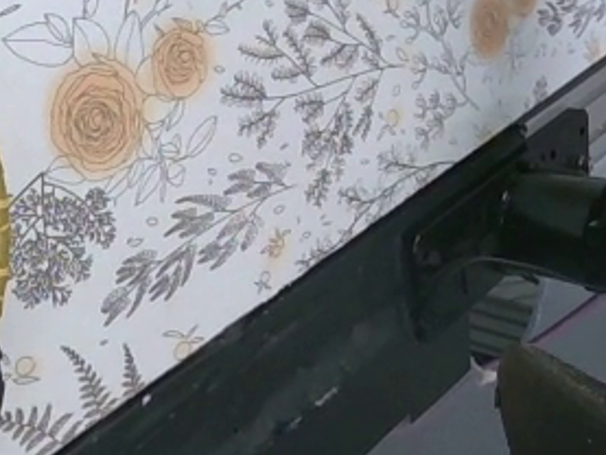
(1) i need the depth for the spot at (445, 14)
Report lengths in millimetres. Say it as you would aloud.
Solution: Four hundred forty-five millimetres
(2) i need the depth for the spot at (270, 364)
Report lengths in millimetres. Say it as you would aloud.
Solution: Three hundred ninety-three millimetres
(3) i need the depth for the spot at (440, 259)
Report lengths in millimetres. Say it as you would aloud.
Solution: Four hundred seventy-four millimetres
